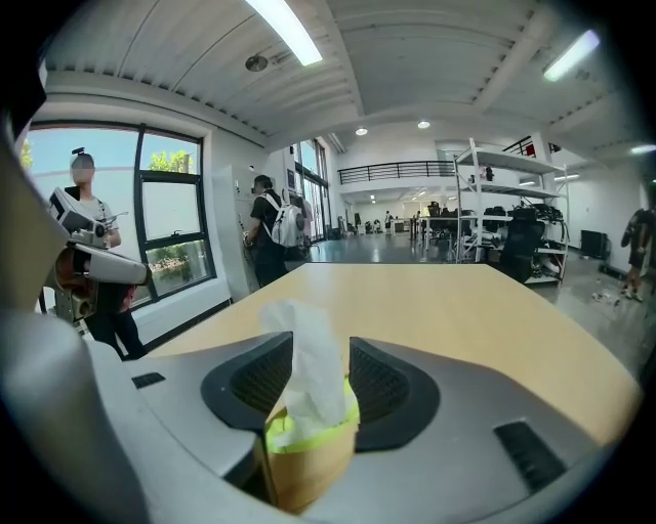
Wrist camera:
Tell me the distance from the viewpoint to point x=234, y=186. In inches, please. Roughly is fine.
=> I'd say 61 in.
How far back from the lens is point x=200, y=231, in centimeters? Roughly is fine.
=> The depth is 182 cm.
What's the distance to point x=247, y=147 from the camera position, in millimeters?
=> Roughly 2101 mm from the viewpoint.
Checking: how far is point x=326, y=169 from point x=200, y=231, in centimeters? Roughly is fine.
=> Around 413 cm.
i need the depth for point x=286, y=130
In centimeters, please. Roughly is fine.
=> Close to 219 cm.
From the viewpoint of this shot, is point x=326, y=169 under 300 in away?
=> yes
